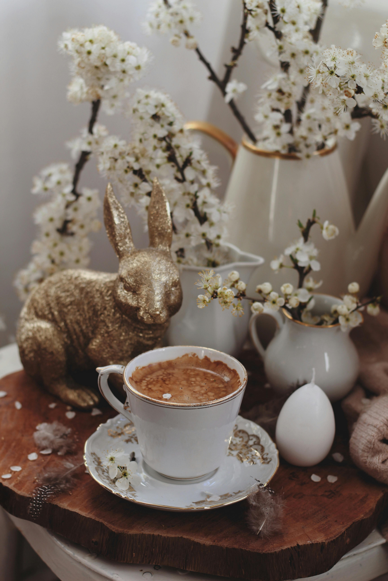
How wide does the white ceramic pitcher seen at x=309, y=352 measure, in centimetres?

8.8 centimetres

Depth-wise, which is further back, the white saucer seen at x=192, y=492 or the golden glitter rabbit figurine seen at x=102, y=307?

The golden glitter rabbit figurine

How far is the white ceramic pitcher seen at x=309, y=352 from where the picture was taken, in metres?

0.658 metres

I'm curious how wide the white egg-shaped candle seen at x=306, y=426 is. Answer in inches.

1.8 inches

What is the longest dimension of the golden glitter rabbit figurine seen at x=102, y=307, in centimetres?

17.3 centimetres

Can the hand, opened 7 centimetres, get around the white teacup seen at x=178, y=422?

No

